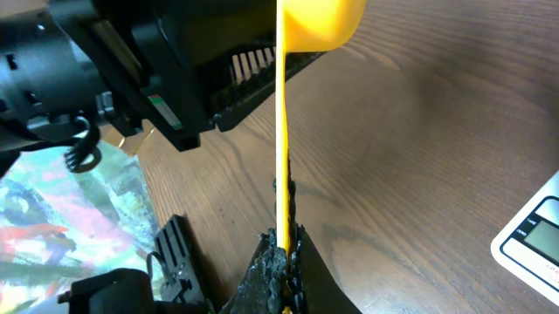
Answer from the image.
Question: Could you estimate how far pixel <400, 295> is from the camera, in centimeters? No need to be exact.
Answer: Roughly 25 cm from the viewpoint.

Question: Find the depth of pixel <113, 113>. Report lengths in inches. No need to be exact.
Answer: Approximately 5 in.

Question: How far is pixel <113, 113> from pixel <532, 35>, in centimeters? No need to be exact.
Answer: Roughly 38 cm.

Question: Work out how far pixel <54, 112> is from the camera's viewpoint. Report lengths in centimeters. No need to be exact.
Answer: It's 12 cm away.

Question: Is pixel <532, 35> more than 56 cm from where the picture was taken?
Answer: no

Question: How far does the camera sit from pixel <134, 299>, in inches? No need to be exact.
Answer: It's roughly 10 in from the lens.

